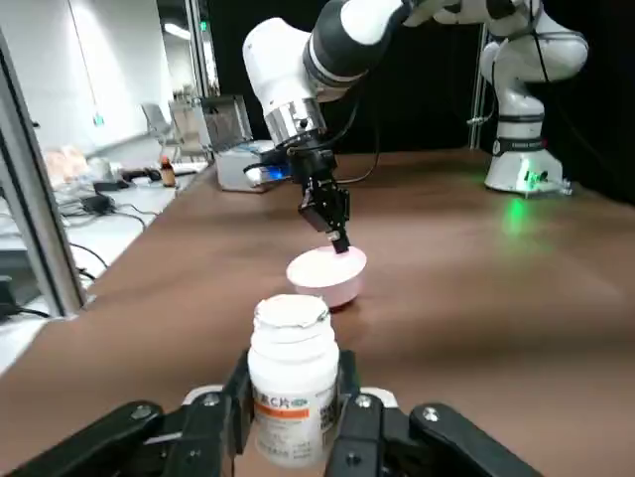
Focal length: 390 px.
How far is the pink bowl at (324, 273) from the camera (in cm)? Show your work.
Actual span ≈ 11.1 cm
Edge pixels: (286, 275), (361, 278)
Span in pixels = √((361 − 286)² + (278 − 275)²) = 75 px
Depth = focal length × actual span ÷ span in pixels = 390 × 11.1 ÷ 75 = 57.7 cm
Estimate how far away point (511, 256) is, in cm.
70.7
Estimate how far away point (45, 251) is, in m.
0.530
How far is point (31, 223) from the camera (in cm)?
51.2
